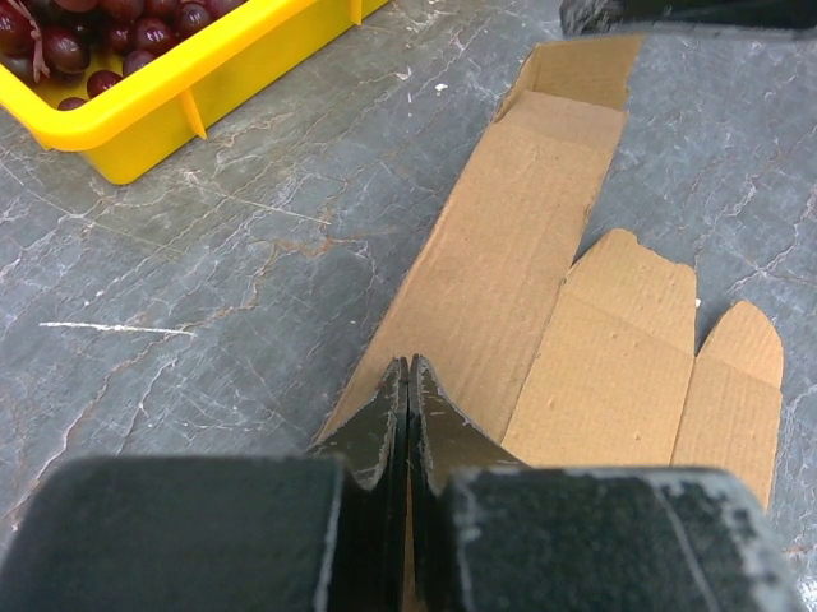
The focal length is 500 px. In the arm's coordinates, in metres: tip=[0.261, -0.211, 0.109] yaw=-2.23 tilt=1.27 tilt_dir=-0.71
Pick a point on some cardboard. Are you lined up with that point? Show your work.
Cardboard: at (575, 366)
Where the gripper would land if lowered vertically: (384, 426)
Error right in the image ≈ 0.099 m
Error up in the image ≈ 0.031 m
Image right, in the arm's axes = (cos(yaw), sin(yaw)) = (cos(-2.23), sin(-2.23)) = (-0.612, -0.790)
Image up, in the arm's axes = (-sin(yaw), cos(yaw)) = (0.790, -0.612)
Move = error right × image right + error up × image up = 0.099 × (-0.612, -0.790) + 0.031 × (0.790, -0.612) = (-0.036, -0.097) m
Goal = tip + move = (0.261, -0.211) + (-0.036, -0.097) = (0.225, -0.308) m
Distance to move = √((-0.036)² + (-0.097)²) = 0.103 m
Lined up (within 0.02 m)? 0.103 ≥ 0.02, so no
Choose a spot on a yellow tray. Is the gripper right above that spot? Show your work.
Yellow tray: at (166, 105)
Where the gripper would land if lowered vertically: (384, 426)
Error right in the image ≈ -0.108 m
Error up in the image ≈ 0.140 m
Image right, in the arm's axes = (cos(yaw), sin(yaw)) = (cos(-2.23), sin(-2.23)) = (-0.612, -0.790)
Image up, in the arm's axes = (-sin(yaw), cos(yaw)) = (0.790, -0.612)
Move = error right × image right + error up × image up = -0.108 × (-0.612, -0.790) + 0.140 × (0.790, -0.612) = (0.177, 0.000) m
Goal = tip + move = (0.261, -0.211) + (0.177, 0.000) = (0.438, -0.211) m
Distance to move = √(0.177² + 0.000²) = 0.177 m
Lined up (within 0.02 m)? 0.177 ≥ 0.02, so no
